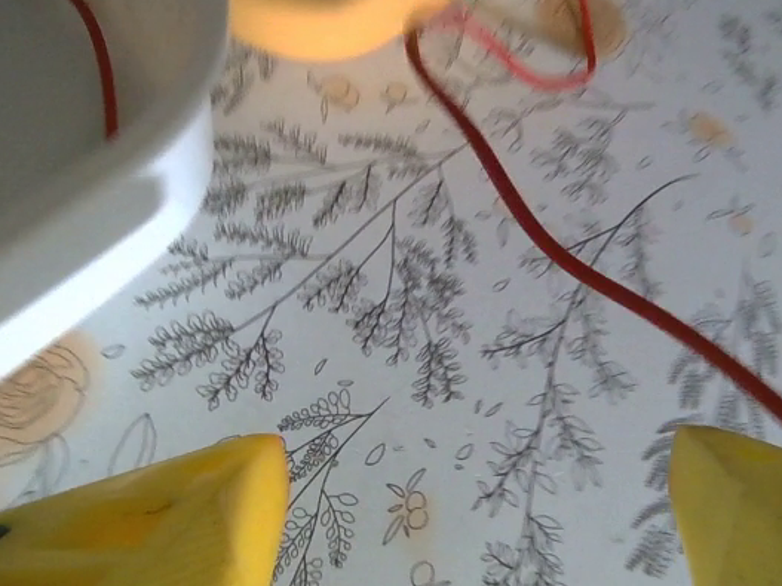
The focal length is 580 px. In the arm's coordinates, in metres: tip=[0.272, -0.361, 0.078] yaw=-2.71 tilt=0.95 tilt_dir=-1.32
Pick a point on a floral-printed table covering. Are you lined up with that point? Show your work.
Floral-printed table covering: at (474, 414)
Going straight down, the gripper lands at: (419, 490)
Error right in the image ≈ 0.015 m
Error up in the image ≈ 0.020 m
Image right, in the arm's axes = (cos(yaw), sin(yaw)) = (cos(-2.71), sin(-2.71)) = (-0.908, -0.418)
Image up, in the arm's axes = (-sin(yaw), cos(yaw)) = (0.418, -0.908)
Move = error right × image right + error up × image up = 0.015 × (-0.908, -0.418) + 0.020 × (0.418, -0.908) = (-0.005, -0.024) m
Goal = tip + move = (0.272, -0.361) + (-0.005, -0.024) = (0.267, -0.385) m
Distance to move = √((-0.005)² + (-0.024)²) = 0.025 m
Lined up (within 0.02 m)? 0.025 ≥ 0.02, so no
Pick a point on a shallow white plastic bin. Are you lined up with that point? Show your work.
Shallow white plastic bin: at (85, 209)
Going straight down, the gripper lands at: (419, 490)
Error right in the image ≈ -0.067 m
Error up in the image ≈ 0.038 m
Image right, in the arm's axes = (cos(yaw), sin(yaw)) = (cos(-2.71), sin(-2.71)) = (-0.908, -0.418)
Image up, in the arm's axes = (-sin(yaw), cos(yaw)) = (0.418, -0.908)
Move = error right × image right + error up × image up = -0.067 × (-0.908, -0.418) + 0.038 × (0.418, -0.908) = (0.077, -0.006) m
Goal = tip + move = (0.272, -0.361) + (0.077, -0.006) = (0.349, -0.367) m
Distance to move = √(0.077² + (-0.006)²) = 0.077 m
Lined up (within 0.02 m)? 0.077 ≥ 0.02, so no
